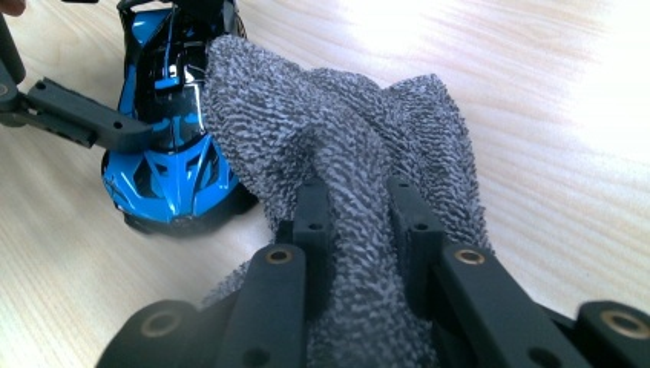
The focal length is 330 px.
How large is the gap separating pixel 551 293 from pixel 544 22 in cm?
15.7

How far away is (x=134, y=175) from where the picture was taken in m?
0.143

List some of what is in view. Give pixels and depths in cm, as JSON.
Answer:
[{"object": "grey knitted cloth", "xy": [345, 154], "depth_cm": 9.0}]

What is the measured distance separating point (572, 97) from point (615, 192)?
0.053m

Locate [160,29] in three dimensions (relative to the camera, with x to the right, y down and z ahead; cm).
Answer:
(-8.9, -8.3, 18.0)

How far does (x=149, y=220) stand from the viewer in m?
0.139

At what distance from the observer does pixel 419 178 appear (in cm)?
9.9

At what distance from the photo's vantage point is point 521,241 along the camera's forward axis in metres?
0.133

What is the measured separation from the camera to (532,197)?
0.142 metres

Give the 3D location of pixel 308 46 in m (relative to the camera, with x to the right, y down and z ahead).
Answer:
(-0.010, -0.084, 0.204)

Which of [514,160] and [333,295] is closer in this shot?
[333,295]

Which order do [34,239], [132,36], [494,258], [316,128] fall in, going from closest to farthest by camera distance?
[494,258] → [316,128] → [34,239] → [132,36]

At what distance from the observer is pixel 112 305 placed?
14.1cm

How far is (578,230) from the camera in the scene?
0.133 metres

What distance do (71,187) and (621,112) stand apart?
0.277 m

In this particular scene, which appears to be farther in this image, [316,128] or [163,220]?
[163,220]

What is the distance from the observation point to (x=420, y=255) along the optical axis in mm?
71

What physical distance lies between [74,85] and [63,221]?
10.1 centimetres
